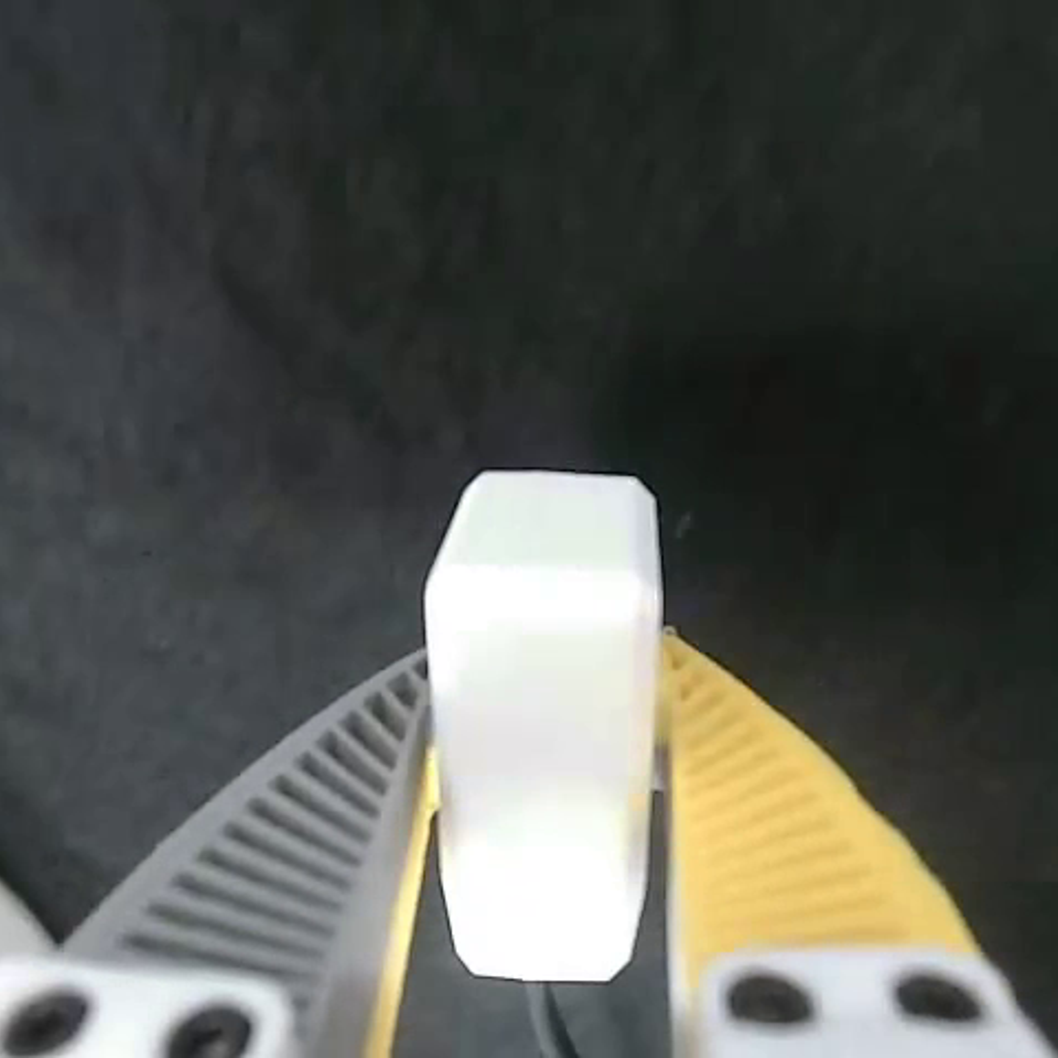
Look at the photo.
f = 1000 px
Q: How wide does the hand have to open to take the white block at pixel 541,730?
A: roughly 0.024 meters
Q: Along whichever side is longest, how long is the white block at pixel 541,730?
A: roughly 0.059 meters
